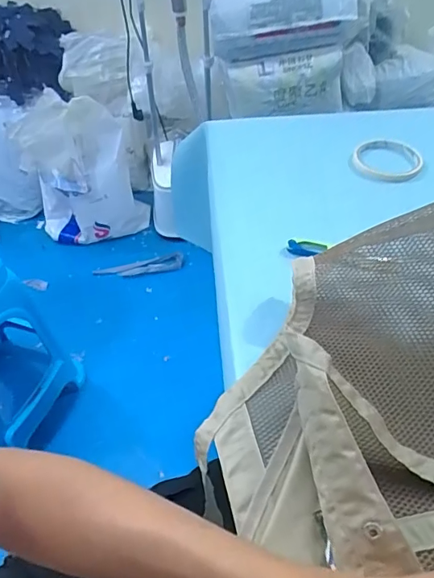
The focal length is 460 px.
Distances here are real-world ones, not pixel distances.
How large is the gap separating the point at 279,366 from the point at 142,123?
1545mm

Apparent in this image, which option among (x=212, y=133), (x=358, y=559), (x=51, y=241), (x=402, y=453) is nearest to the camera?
(x=358, y=559)

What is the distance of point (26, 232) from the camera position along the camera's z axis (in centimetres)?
179.7

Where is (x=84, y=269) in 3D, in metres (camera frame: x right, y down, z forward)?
(-0.464, -0.069, 1.597)

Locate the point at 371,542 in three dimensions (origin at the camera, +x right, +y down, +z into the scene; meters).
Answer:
(0.094, 0.155, 0.291)

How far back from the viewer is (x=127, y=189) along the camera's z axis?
162.4 centimetres

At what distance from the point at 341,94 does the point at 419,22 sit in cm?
46.6

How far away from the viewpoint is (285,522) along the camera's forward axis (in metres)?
0.32

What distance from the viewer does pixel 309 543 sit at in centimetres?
31.2

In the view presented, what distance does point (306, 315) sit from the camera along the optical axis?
434 millimetres

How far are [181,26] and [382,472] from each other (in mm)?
1277

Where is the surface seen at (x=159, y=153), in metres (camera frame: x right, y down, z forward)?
(-0.216, -0.501, 1.705)

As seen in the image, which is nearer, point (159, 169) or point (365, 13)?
point (365, 13)

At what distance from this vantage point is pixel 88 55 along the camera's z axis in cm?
153.0

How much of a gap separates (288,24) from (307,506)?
128.6cm

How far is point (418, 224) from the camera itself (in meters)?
0.43

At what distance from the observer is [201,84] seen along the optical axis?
5.032ft

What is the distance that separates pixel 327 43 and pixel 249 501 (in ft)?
4.41

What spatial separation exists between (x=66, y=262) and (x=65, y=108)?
52.2 cm

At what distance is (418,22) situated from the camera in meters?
1.60

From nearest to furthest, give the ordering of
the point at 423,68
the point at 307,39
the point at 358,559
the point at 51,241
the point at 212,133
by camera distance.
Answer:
the point at 358,559
the point at 212,133
the point at 307,39
the point at 423,68
the point at 51,241

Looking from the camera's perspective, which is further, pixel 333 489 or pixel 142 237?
pixel 142 237

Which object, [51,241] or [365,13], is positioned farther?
[51,241]
